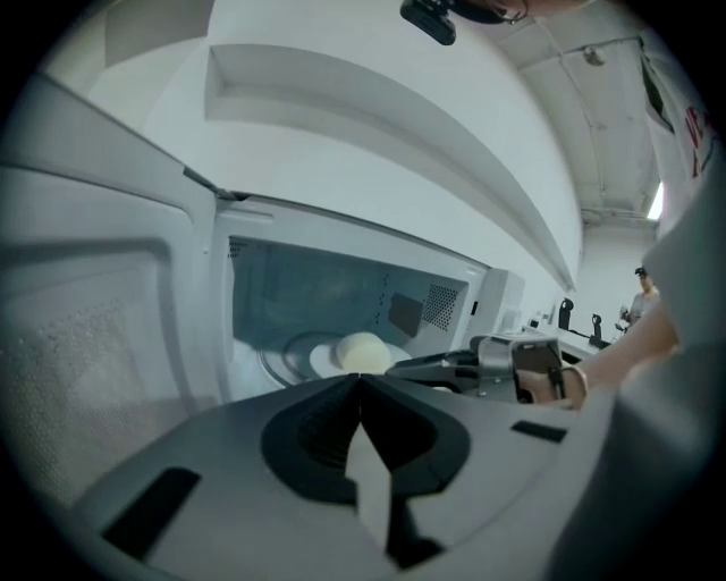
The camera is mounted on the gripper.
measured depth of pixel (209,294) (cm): 10
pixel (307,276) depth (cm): 38
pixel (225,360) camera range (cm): 13
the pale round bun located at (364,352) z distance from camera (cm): 22
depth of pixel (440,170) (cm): 53
